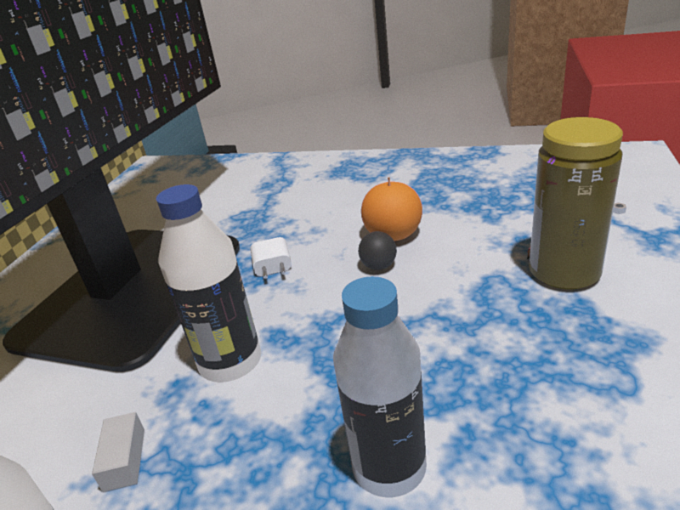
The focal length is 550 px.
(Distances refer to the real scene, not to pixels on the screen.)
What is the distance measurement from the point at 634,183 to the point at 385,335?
50.3 cm

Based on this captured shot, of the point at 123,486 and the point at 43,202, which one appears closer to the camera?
the point at 123,486

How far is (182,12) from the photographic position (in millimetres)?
629

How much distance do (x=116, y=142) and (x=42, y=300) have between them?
0.200 metres

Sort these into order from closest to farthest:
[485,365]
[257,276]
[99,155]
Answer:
[485,365] → [99,155] → [257,276]

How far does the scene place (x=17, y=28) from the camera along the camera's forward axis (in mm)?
432

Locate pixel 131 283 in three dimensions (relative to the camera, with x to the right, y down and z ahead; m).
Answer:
(-0.224, 0.031, 0.586)

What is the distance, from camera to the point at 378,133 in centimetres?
273.9

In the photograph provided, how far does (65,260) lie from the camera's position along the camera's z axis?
66.6cm

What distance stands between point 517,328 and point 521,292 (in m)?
0.051

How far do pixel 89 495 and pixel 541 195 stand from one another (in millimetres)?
422

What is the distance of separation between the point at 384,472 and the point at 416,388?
0.215ft

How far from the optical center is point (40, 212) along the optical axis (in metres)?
0.719

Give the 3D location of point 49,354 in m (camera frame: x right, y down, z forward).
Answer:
(-0.268, 0.091, 0.505)

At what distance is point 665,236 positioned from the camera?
0.555 m

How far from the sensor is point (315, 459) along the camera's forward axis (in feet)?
1.264

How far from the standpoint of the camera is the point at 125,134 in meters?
0.555

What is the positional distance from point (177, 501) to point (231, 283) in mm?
156

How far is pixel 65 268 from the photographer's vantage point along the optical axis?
2.134 feet

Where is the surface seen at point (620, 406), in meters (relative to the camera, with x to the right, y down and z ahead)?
(0.200, 0.109, 0.391)

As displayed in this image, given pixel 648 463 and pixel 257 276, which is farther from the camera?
pixel 257 276

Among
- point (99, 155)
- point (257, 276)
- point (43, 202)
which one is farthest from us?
point (257, 276)
